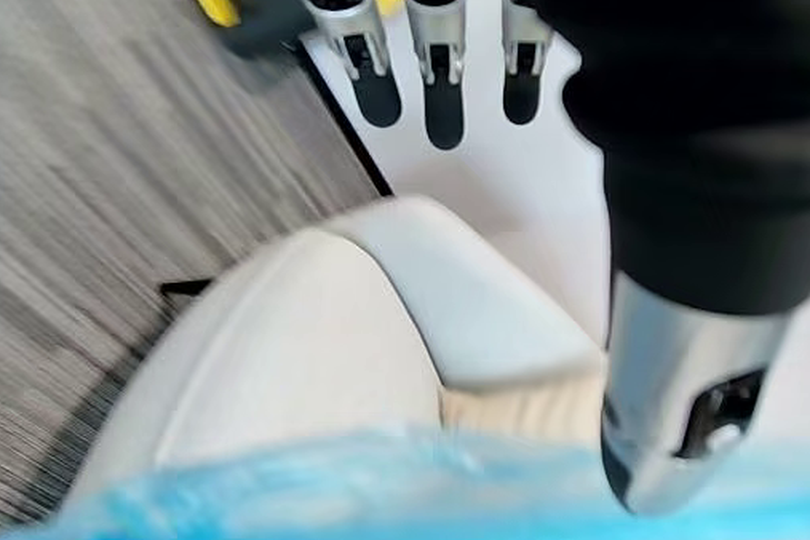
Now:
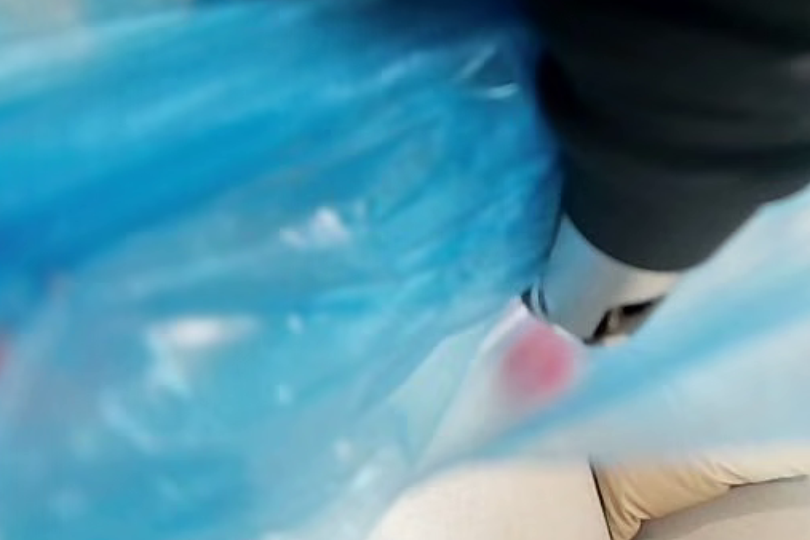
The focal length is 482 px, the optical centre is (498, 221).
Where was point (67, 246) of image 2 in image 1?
out of view
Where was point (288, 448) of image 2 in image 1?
out of view
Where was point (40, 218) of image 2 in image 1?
out of view
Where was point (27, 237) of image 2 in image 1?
out of view
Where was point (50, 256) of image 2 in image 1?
out of view
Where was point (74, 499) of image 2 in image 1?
out of view
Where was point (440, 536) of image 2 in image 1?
out of view
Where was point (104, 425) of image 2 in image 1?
out of view
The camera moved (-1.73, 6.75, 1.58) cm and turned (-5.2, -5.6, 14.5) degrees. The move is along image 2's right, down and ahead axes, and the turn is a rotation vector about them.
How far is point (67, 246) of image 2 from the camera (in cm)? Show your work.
Same point in image 1: out of view, so can't triangulate
Depth ~ 10.4 cm
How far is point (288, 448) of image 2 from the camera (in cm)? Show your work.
Same point in image 1: out of view, so can't triangulate
Depth ~ 13.8 cm
